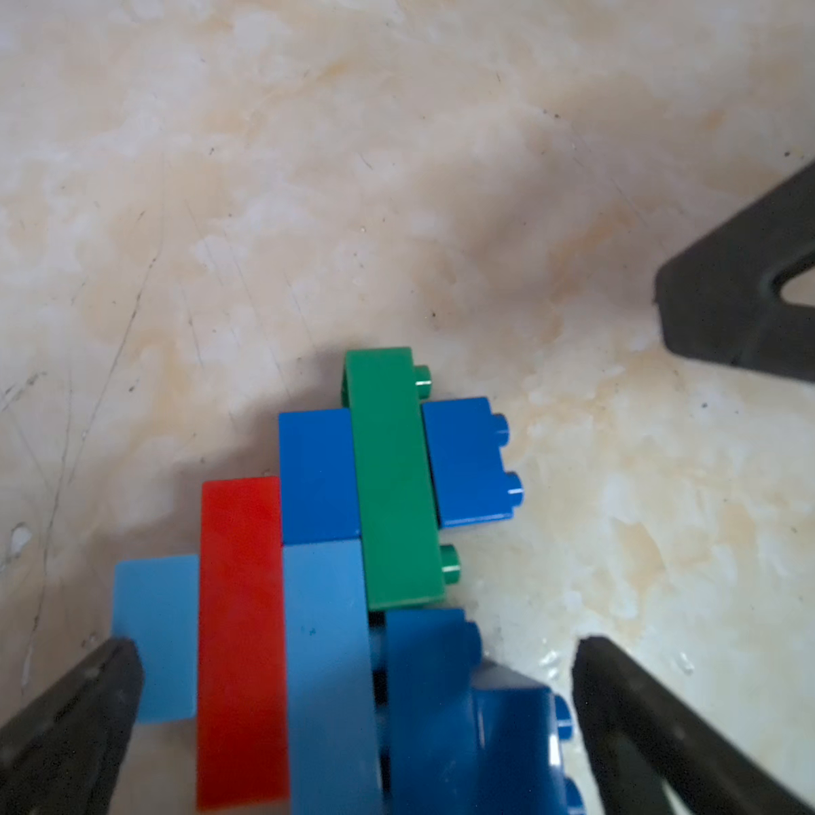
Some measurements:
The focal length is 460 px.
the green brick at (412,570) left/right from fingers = 0.6 inches to the right
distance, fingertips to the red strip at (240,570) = 1.3 inches
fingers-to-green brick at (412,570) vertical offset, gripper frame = 0.2 inches up
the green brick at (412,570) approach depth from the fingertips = 0.7 inches
